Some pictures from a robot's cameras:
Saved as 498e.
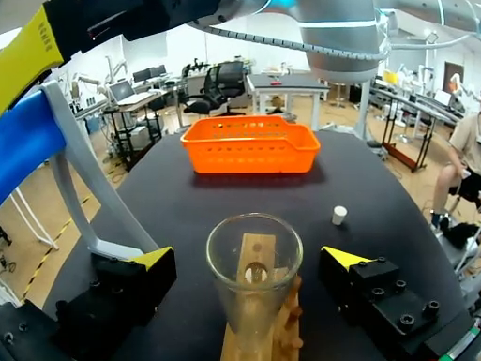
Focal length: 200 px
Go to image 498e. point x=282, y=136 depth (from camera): 0.51 m
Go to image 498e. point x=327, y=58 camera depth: 0.17 m
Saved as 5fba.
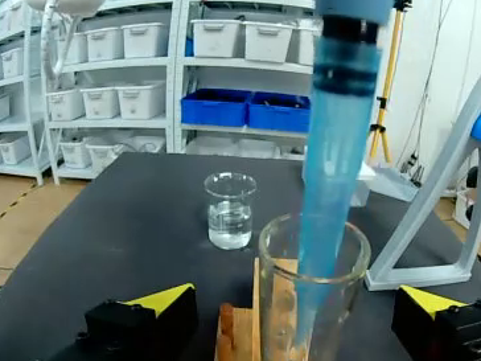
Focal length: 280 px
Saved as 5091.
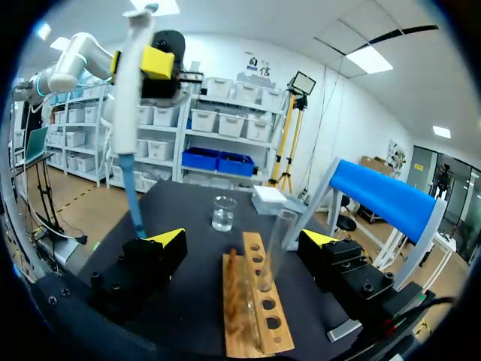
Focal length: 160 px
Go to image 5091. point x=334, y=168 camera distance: 0.34 m
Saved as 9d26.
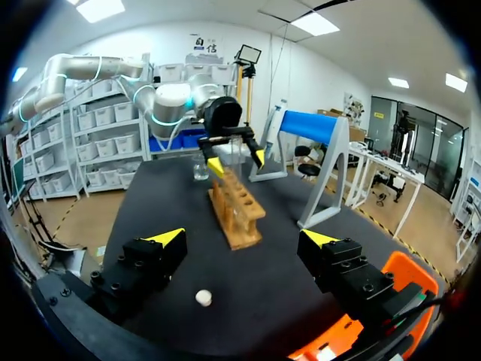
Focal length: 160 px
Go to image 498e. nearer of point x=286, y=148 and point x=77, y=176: Point x=286, y=148
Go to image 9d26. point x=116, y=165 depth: 1.78 m
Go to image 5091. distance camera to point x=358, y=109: 2.39 m
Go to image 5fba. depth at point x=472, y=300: 0.24 m
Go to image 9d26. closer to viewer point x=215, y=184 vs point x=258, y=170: Point x=215, y=184
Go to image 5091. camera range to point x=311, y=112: 2.31 m
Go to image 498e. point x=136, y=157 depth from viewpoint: 2.13 m
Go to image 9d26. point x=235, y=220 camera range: 0.37 m
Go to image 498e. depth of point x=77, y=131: 0.14 m
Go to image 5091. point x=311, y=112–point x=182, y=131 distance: 1.99 m
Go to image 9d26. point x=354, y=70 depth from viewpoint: 2.88 m
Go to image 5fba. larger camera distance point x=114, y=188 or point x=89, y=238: Point x=114, y=188
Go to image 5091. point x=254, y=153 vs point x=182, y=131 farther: Point x=254, y=153
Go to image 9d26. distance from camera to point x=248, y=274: 0.25 m
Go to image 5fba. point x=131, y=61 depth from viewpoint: 1.63 m
